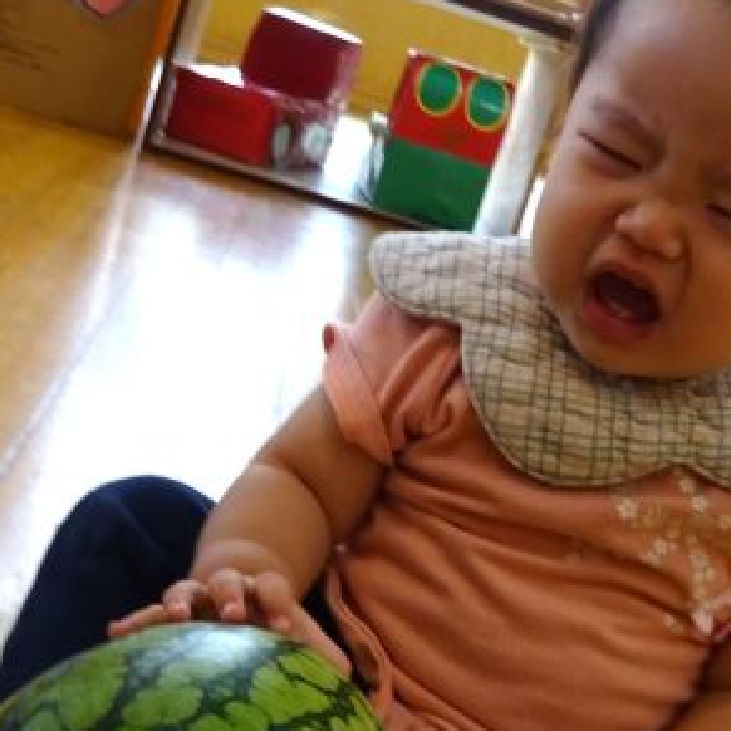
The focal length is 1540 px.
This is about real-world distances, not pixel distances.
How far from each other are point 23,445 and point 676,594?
74cm

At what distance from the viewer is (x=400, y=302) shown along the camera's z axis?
34.6 inches

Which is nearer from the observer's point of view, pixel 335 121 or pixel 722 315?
pixel 722 315

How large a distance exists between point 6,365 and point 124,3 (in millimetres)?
1787

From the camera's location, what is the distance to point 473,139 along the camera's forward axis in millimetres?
3402

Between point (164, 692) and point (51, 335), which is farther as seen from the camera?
point (51, 335)

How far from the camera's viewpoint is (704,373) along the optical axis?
2.74 ft

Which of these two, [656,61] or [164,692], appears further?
[656,61]

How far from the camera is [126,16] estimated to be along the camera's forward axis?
3.23m

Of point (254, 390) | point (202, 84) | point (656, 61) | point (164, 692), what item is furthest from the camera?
point (202, 84)

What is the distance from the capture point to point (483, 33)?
19.3ft

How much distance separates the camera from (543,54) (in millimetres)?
3236

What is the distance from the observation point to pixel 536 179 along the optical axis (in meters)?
3.42

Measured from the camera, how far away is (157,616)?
675mm

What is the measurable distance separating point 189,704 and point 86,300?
1.44 metres

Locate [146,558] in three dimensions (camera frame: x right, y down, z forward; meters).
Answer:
(-0.12, 0.10, 0.82)

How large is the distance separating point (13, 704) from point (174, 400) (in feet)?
3.49

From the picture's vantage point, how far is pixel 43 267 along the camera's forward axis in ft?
6.72

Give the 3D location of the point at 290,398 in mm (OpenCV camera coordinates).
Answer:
(-85, 38, 1762)

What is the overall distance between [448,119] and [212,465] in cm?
204

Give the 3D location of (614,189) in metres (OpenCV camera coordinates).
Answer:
(0.13, -0.09, 0.78)

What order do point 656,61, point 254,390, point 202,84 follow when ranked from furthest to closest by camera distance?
point 202,84
point 254,390
point 656,61

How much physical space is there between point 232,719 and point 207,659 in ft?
0.11
